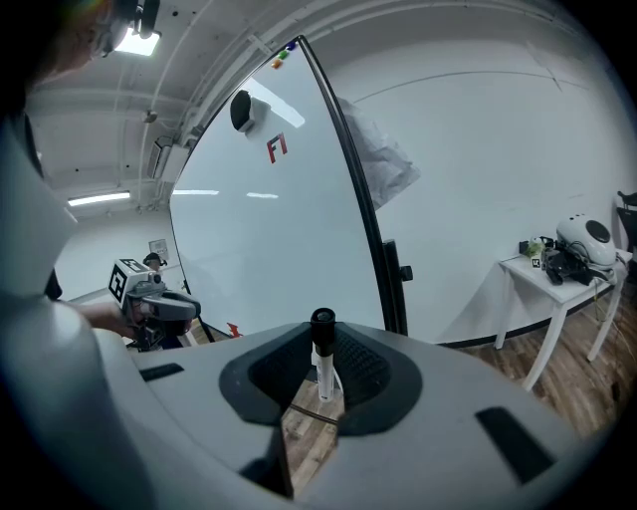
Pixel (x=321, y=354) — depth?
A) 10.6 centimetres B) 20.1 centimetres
A)
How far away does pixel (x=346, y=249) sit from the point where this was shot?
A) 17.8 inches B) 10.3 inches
B)
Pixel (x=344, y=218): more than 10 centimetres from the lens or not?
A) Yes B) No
A)
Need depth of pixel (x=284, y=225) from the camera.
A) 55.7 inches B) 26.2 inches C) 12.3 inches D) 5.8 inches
C)
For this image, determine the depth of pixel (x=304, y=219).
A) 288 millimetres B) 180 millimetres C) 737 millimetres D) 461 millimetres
A)
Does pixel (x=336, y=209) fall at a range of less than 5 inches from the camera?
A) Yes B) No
B)
